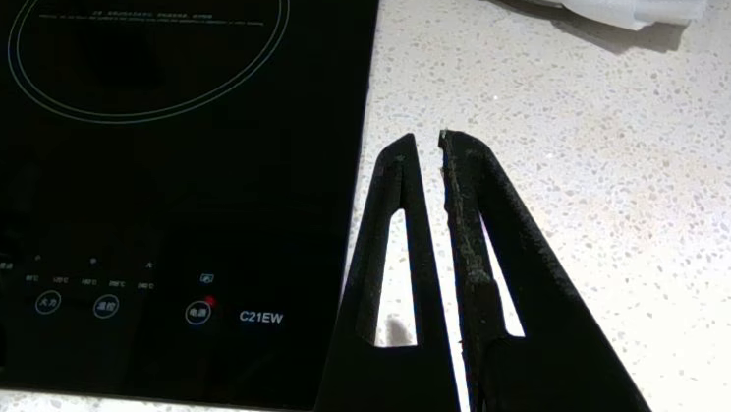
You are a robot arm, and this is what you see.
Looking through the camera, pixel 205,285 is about 32.4 cm away.
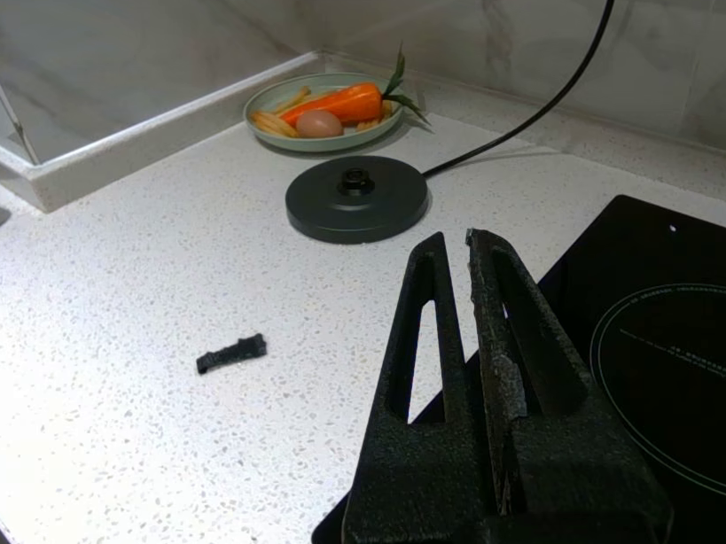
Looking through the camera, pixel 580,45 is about 56.4 cm away.
